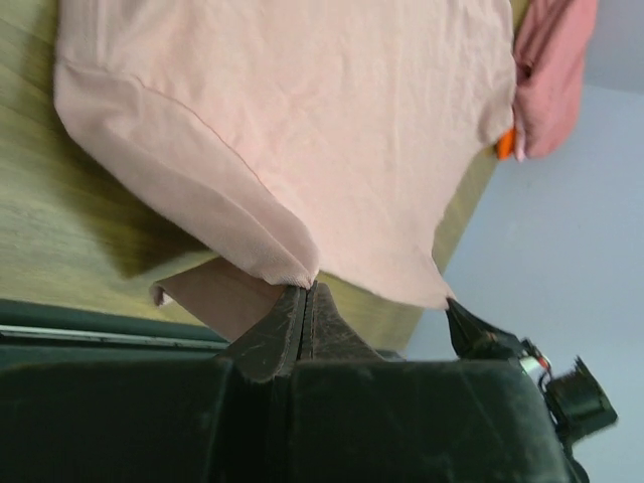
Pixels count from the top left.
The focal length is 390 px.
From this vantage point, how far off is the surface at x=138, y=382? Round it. 3cm
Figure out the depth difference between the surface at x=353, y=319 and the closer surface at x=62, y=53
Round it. 39cm
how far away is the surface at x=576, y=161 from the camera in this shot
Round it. 85cm
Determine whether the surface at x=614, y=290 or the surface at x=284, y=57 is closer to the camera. the surface at x=284, y=57
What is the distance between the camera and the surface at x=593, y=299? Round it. 78cm
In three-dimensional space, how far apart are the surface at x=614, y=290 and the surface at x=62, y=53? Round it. 92cm
